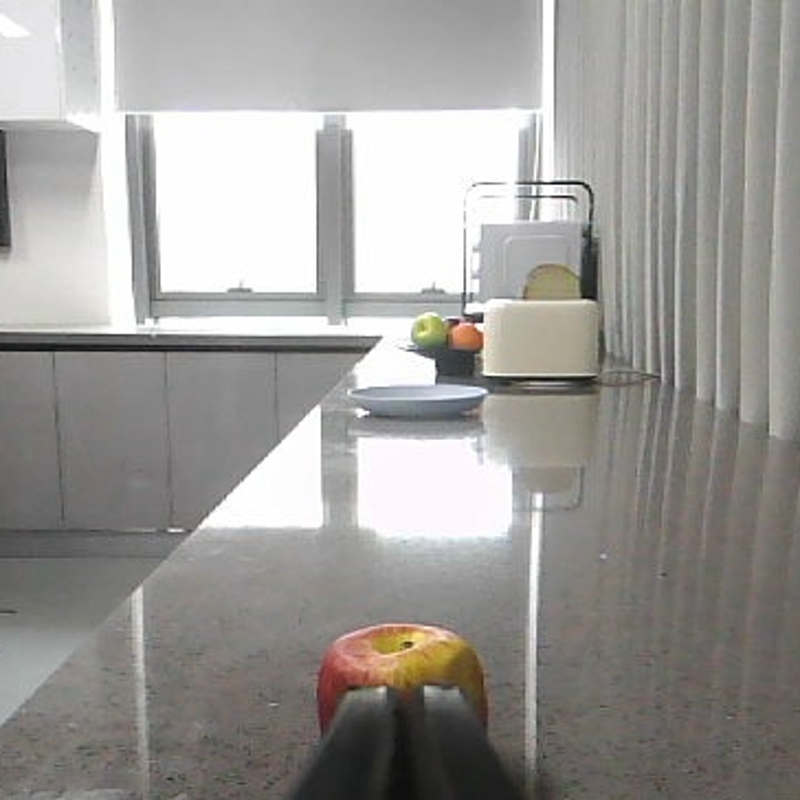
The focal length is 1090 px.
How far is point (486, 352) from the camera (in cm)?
222.0
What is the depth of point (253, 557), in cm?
86.5
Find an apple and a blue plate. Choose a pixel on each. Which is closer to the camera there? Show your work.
Apple: pixel (401, 656), depth ≈ 44.1 cm
Blue plate: pixel (418, 401), depth ≈ 168.7 cm
Depths: 44.1 < 168.7
Closer to the camera: apple
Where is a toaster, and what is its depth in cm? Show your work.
Location: (539, 335)
Edges: (484, 339), (598, 339)
Size in pixels = 598 − 484 = 114 px
True size ≈ 22.8 cm
Depth = focal length × true size ÷ size in pixels = 1090 × 22.8 ÷ 114 = 218.0 cm
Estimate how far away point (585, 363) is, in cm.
217.5
